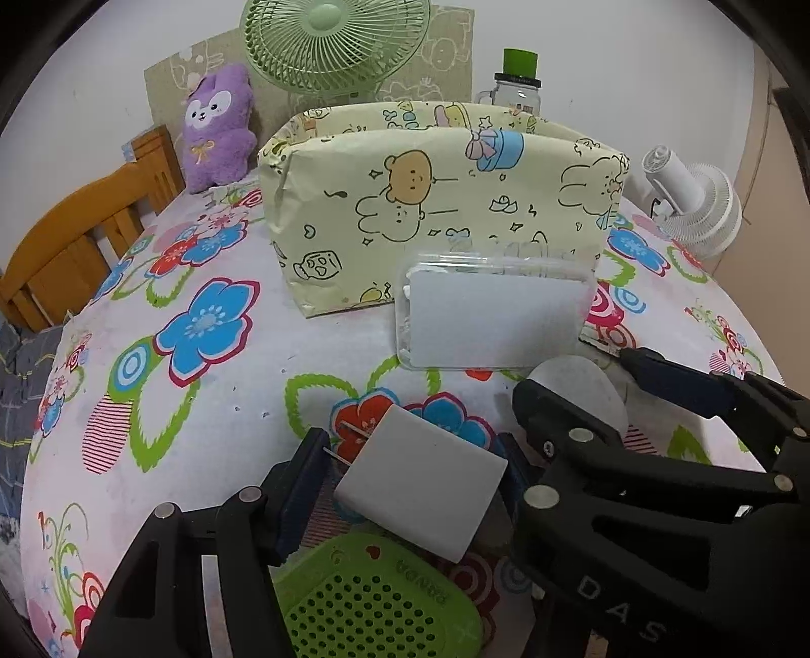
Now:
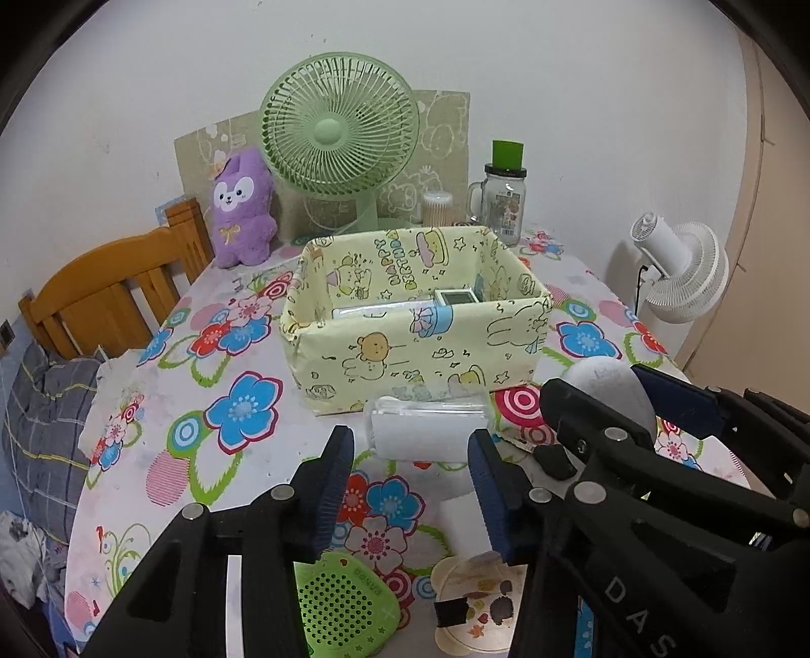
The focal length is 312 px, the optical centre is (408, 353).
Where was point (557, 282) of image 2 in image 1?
hidden
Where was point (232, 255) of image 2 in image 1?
[204, 176]
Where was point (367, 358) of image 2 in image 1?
[396, 198]
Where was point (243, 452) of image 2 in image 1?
[201, 381]
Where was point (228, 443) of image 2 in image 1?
[181, 370]
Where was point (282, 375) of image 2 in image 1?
[259, 274]
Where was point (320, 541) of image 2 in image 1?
on the gripper
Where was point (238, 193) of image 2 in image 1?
[213, 107]
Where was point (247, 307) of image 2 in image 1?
[219, 219]
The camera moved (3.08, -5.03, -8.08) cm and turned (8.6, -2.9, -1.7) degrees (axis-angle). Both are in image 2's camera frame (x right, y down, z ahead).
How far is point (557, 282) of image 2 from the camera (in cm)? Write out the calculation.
In image 1: hidden, so can't triangulate
Estimated depth ≈ 42.0 cm
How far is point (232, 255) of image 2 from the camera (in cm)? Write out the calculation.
In image 1: (204, 176)
Lens distortion: too large to triangulate
Estimated depth ≈ 48.5 cm
